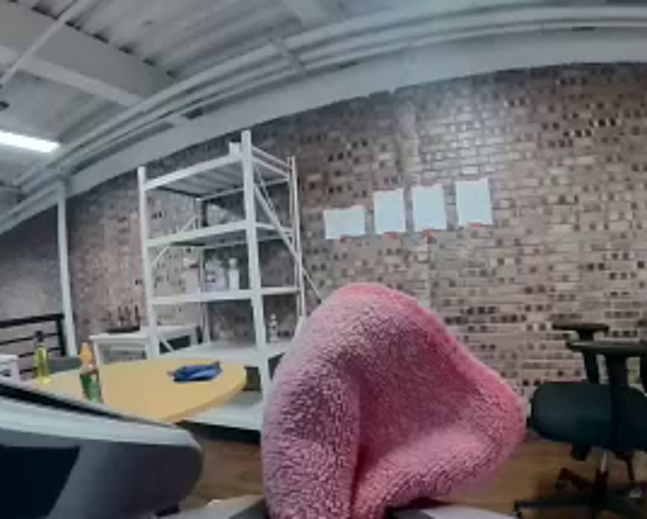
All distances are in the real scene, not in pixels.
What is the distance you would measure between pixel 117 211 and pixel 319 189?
2.342 m

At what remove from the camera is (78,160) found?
351.0cm

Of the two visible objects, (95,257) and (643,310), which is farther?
(95,257)

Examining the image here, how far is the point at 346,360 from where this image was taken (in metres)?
0.093

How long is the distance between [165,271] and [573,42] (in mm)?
3745

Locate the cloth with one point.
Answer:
(341,503)

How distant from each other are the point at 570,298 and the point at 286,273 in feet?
6.536

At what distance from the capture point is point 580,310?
1.965 m

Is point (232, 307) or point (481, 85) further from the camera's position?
point (232, 307)

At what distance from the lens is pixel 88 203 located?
3.852 meters

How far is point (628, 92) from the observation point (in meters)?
1.878

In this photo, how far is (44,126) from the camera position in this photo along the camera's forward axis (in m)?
3.340

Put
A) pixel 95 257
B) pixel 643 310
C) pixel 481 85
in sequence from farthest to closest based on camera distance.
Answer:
pixel 95 257, pixel 481 85, pixel 643 310

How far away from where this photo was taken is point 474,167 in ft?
7.436

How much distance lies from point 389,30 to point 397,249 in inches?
56.13

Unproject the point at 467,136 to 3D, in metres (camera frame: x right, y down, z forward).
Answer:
(0.934, -0.830, 2.293)

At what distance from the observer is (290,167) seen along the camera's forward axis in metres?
2.732

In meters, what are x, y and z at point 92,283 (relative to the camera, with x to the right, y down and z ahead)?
(-2.623, 0.212, 3.781)
